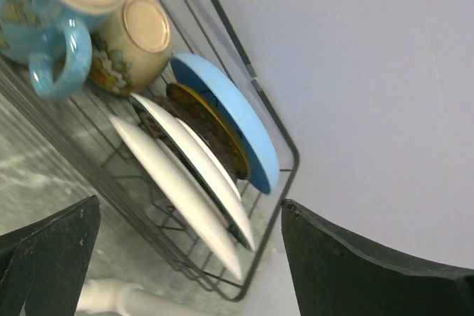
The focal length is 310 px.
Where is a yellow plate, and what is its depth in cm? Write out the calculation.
Location: (191, 101)
Edges: (175, 83), (250, 170)
Apparent span = sqrt((250 - 175)^2 + (170 - 83)^2) = 115 px
True span: about 13.0 cm
Depth = focal length * true span / apparent span = 310 * 13.0 / 115 = 35.0 cm
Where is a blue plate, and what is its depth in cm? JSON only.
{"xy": [197, 74], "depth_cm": 28.6}
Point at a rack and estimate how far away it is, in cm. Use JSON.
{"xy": [149, 214], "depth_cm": 39.7}
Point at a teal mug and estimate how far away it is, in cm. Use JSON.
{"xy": [37, 29], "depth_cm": 22.9}
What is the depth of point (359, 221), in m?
0.475
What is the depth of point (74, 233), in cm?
12.0
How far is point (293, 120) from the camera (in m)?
0.436
